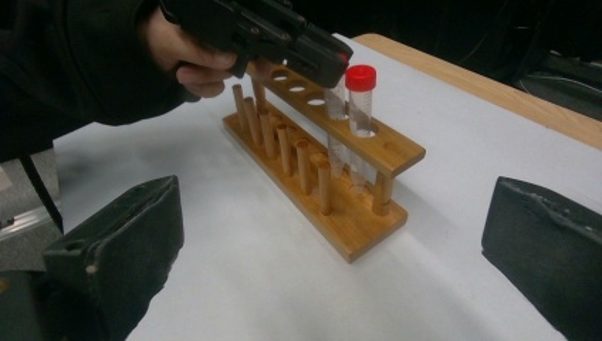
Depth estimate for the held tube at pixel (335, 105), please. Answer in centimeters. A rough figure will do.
The held tube at pixel (335, 105) sits about 25 centimeters away.
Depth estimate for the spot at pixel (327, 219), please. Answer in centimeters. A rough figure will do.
The spot at pixel (327, 219) sits about 27 centimeters away.
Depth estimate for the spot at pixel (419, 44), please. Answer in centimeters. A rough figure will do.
The spot at pixel (419, 44) sits about 149 centimeters away.
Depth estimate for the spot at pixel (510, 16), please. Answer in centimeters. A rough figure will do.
The spot at pixel (510, 16) sits about 128 centimeters away.
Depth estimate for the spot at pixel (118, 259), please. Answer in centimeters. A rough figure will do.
The spot at pixel (118, 259) sits about 6 centimeters away.
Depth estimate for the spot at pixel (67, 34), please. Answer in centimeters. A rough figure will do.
The spot at pixel (67, 34) sits about 23 centimeters away.
